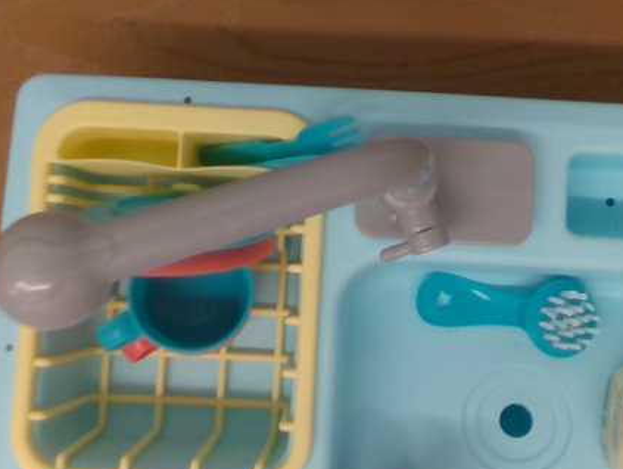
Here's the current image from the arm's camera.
Question: Give me the depth of the yellow dish rack at (44, 444). Answer in meters. Digits only.
Answer: 0.442

Question: Would you say the teal dish brush at (507, 308) lies more than 0.2 metres from where the camera is?
Answer: yes

Question: how far away is the light-blue sink basin at (392, 444) from the surface at (520, 155)
Answer in meters. Digits only.
Answer: 0.174

